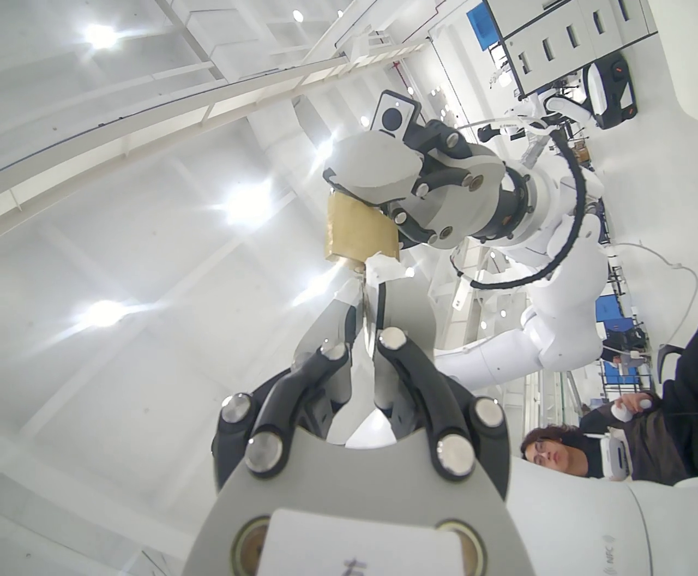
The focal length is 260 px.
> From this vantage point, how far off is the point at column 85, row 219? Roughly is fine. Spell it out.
Two hundred fifty-three centimetres
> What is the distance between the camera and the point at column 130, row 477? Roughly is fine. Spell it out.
Two hundred fifty centimetres
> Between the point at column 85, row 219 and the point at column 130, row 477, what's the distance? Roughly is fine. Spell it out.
Two hundred eighty centimetres
